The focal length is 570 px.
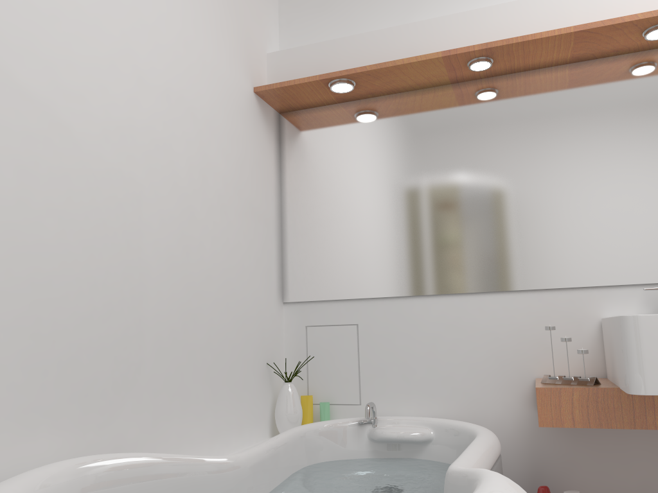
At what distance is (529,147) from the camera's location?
2.27 meters

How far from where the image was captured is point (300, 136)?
2.62 m

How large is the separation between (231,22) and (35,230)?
4.39ft

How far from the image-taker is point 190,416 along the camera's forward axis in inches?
71.0

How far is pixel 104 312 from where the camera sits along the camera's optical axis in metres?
1.48

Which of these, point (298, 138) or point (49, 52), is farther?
point (298, 138)

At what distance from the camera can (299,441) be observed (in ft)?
6.55

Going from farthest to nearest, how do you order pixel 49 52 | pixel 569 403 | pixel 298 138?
pixel 298 138 > pixel 569 403 > pixel 49 52

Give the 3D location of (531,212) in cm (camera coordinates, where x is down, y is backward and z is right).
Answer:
(-13, -223, 79)

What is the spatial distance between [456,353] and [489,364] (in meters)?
0.13

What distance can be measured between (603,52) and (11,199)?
6.78ft

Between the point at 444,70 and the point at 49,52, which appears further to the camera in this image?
the point at 444,70

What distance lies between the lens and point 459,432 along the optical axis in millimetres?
2012

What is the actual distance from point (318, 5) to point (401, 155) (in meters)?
0.86

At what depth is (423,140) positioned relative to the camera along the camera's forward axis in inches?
95.1

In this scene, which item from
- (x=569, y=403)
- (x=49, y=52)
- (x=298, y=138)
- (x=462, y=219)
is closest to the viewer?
(x=49, y=52)

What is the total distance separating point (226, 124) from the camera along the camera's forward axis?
2179 mm

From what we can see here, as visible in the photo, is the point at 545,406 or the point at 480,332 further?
the point at 480,332

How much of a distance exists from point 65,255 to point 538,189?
1.71m

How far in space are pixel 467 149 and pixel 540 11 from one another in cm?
58

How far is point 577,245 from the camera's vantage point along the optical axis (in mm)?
2157

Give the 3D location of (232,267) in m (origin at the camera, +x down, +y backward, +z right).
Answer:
(0.08, -2.13, -0.36)

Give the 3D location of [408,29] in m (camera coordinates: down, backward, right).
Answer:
(-0.90, -2.37, 0.33)
